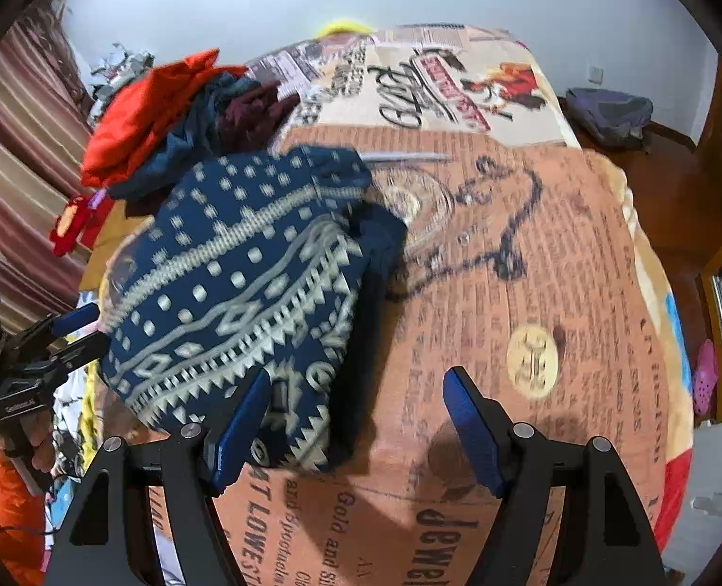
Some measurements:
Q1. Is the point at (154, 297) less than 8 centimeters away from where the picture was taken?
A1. no

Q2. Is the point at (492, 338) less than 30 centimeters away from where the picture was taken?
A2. yes

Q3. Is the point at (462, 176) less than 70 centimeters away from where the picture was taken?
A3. yes

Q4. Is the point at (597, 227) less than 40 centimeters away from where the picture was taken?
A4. yes

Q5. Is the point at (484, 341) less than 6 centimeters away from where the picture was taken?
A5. no

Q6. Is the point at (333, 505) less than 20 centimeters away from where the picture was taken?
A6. yes

